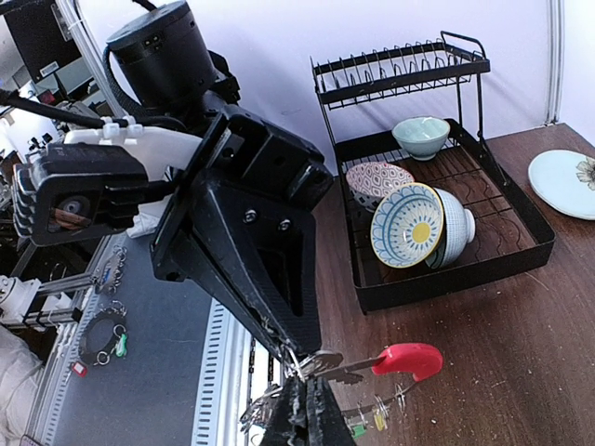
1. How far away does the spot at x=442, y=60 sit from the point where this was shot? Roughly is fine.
53 centimetres
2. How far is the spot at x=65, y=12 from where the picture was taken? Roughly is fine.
43 centimetres
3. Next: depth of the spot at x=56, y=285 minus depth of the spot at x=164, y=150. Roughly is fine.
55 centimetres
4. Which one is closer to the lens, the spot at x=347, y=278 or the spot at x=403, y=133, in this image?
The spot at x=347, y=278
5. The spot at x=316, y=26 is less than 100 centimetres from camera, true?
Yes
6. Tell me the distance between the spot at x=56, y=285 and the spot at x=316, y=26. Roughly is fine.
92 centimetres
